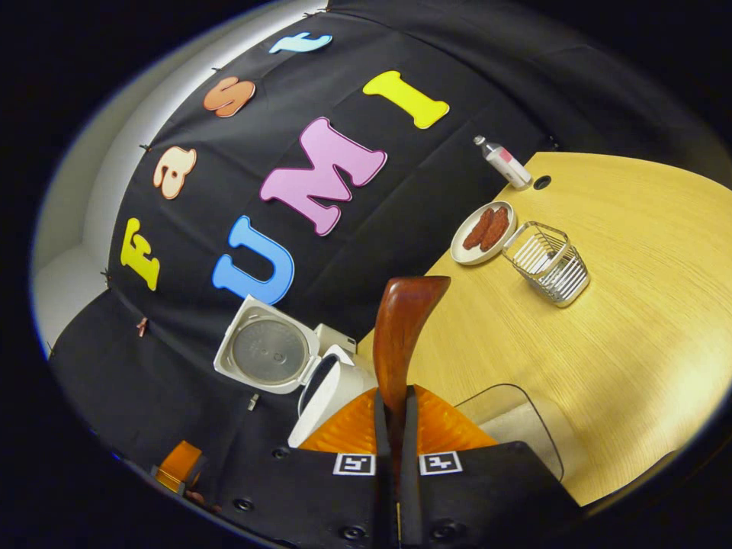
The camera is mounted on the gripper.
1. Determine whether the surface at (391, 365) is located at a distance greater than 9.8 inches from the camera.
no
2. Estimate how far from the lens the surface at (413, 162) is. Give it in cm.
70.0 centimetres
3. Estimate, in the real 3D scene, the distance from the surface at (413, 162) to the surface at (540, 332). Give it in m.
0.665 metres
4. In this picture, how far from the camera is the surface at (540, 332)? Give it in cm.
27.3 centimetres
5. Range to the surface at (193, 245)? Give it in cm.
78.3 centimetres
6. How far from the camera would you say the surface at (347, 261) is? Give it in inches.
33.3 inches
